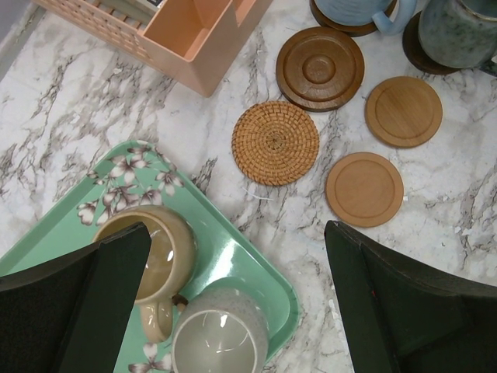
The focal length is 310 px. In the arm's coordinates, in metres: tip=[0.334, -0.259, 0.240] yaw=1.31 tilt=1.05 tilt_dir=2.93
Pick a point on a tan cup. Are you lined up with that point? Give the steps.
Tan cup: at (180, 260)
Where the gripper would land if it went straight down: (262, 238)
Error right in the picture: about -0.072 m
Error up in the picture: about -0.021 m
Picture right, in the arm's axes = (cos(yaw), sin(yaw)) = (cos(1.31), sin(1.31)) = (0.258, 0.966)
Picture up, in the arm's axes = (-sin(yaw), cos(yaw)) = (-0.966, 0.258)
Move = error right * picture right + error up * picture up = -0.072 * (0.258, 0.966) + (-0.021) * (-0.966, 0.258) = (0.002, -0.075) m
New position = tip + move = (0.334, -0.259) + (0.002, -0.075) = (0.336, -0.334) m
Distance to move = sqrt(0.002^2 + (-0.075)^2) = 0.075 m
Lined up (within 0.02 m)? 0.075 >= 0.02, so no
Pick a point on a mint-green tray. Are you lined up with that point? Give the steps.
Mint-green tray: at (135, 175)
Where the gripper would land if it went straight down: (262, 238)
Error right in the picture: about -0.159 m
Error up in the picture: about 0.080 m
Picture right, in the arm's axes = (cos(yaw), sin(yaw)) = (cos(1.31), sin(1.31)) = (0.258, 0.966)
Picture up, in the arm's axes = (-sin(yaw), cos(yaw)) = (-0.966, 0.258)
Move = error right * picture right + error up * picture up = -0.159 * (0.258, 0.966) + 0.080 * (-0.966, 0.258) = (-0.118, -0.133) m
New position = tip + move = (0.334, -0.259) + (-0.118, -0.133) = (0.216, -0.392) m
Distance to move = sqrt((-0.118)^2 + (-0.133)^2) = 0.178 m
Lined up (within 0.02 m)? 0.178 >= 0.02, so no
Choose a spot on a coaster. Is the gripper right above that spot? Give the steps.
Coaster: at (275, 141)
Where the gripper would land if it went straight down: (262, 238)
Error right in the picture: about 0.018 m
Error up in the picture: about 0.116 m
Picture right, in the arm's axes = (cos(yaw), sin(yaw)) = (cos(1.31), sin(1.31)) = (0.258, 0.966)
Picture up, in the arm's axes = (-sin(yaw), cos(yaw)) = (-0.966, 0.258)
Move = error right * picture right + error up * picture up = 0.018 * (0.258, 0.966) + 0.116 * (-0.966, 0.258) = (-0.107, 0.047) m
New position = tip + move = (0.334, -0.259) + (-0.107, 0.047) = (0.227, -0.212) m
Distance to move = sqrt((-0.107)^2 + 0.047^2) = 0.117 m
Lined up (within 0.02 m)? 0.117 >= 0.02, so no
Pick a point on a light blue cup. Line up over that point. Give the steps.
Light blue cup: at (344, 12)
Where the gripper would land if it went straight down: (262, 238)
Error right in the picture: about 0.104 m
Error up in the picture: about 0.264 m
Picture right, in the arm's axes = (cos(yaw), sin(yaw)) = (cos(1.31), sin(1.31)) = (0.258, 0.966)
Picture up, in the arm's axes = (-sin(yaw), cos(yaw)) = (-0.966, 0.258)
Move = error right * picture right + error up * picture up = 0.104 * (0.258, 0.966) + 0.264 * (-0.966, 0.258) = (-0.228, 0.169) m
New position = tip + move = (0.334, -0.259) + (-0.228, 0.169) = (0.106, -0.090) m
Distance to move = sqrt((-0.228)^2 + 0.169^2) = 0.284 m
Lined up before the move (within 0.02 m)? 0.284 >= 0.02, so no
